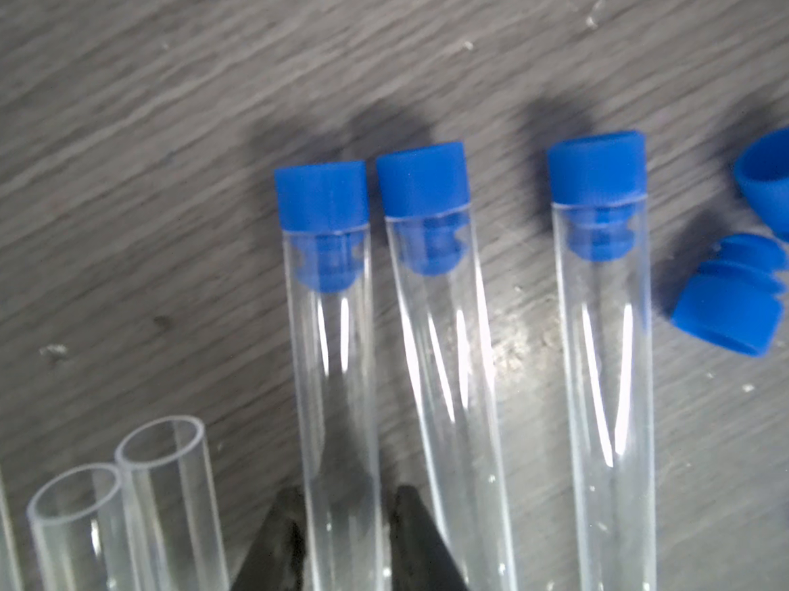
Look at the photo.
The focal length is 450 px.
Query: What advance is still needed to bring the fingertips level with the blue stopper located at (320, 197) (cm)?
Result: 1.0 cm.
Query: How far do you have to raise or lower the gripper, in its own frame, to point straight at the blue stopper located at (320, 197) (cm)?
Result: Up by 6.3 cm.
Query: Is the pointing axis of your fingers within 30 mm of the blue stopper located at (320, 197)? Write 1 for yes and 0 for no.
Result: 0
